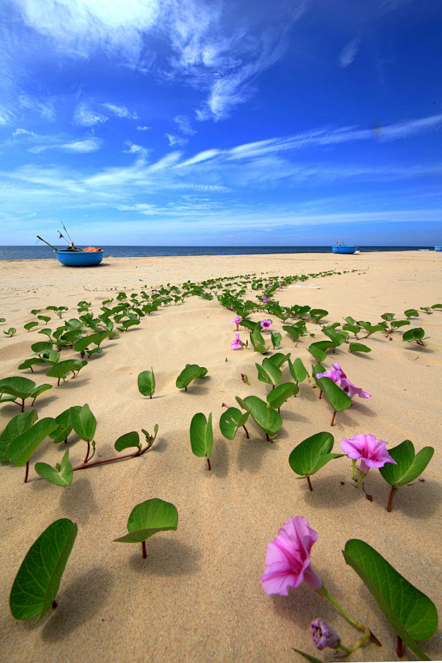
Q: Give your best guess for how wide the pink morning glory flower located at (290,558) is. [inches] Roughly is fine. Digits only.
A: 2
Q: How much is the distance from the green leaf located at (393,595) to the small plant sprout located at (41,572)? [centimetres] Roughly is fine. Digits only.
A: 19
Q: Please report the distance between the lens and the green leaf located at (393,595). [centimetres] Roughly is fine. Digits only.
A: 17
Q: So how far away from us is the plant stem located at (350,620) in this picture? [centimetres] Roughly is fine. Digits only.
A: 18
